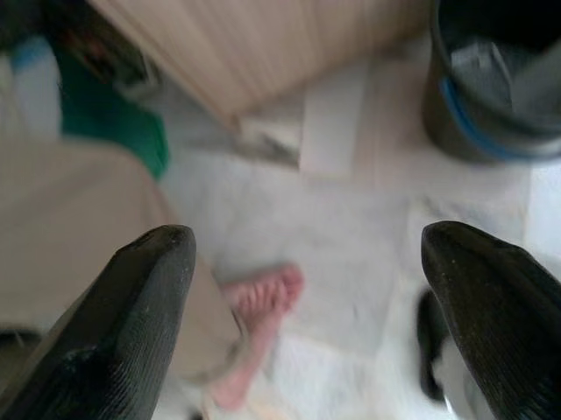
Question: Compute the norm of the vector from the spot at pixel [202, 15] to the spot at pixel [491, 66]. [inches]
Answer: 20.6 inches

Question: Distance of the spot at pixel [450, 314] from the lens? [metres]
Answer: 0.087 metres

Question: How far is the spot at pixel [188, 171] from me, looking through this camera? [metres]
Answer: 0.812 metres

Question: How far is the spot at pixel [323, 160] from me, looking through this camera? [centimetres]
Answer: 72.7 centimetres

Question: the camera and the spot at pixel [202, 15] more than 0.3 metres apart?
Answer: yes

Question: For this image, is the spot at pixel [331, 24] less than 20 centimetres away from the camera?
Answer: no

